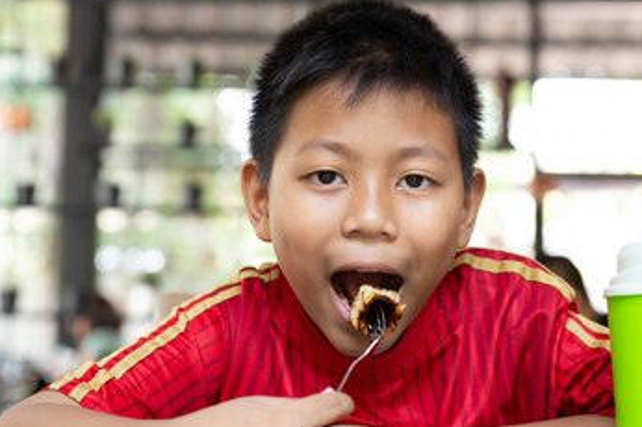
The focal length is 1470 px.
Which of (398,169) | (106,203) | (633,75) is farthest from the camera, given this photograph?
(633,75)

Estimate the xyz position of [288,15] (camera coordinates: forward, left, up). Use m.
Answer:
(7.24, 0.16, 0.97)

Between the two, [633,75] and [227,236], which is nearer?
[227,236]

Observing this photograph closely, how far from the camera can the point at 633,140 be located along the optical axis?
34.9 ft

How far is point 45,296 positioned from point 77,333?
5.06 ft

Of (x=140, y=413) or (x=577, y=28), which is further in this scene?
(x=577, y=28)

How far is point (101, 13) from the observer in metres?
8.75

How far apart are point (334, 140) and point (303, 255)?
93 millimetres

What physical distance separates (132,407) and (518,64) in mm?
8881

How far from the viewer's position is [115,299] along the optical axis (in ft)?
24.9

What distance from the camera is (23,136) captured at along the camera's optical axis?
277 inches

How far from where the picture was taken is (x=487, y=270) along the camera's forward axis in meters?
1.39

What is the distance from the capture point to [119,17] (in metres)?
9.04

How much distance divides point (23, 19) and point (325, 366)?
6.41 meters

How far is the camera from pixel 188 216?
279 inches

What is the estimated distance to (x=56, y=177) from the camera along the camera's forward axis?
8129 millimetres

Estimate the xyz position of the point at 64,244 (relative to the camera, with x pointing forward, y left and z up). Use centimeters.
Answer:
(783, 135, -16)

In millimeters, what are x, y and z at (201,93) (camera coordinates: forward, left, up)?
(7103, 575, 576)

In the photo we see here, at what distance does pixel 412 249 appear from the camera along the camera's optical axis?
113 centimetres

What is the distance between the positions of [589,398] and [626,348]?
332mm

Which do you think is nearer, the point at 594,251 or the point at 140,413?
the point at 140,413

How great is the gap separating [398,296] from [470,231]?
20 centimetres

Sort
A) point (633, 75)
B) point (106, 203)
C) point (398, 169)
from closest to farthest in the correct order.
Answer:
point (398, 169) → point (106, 203) → point (633, 75)
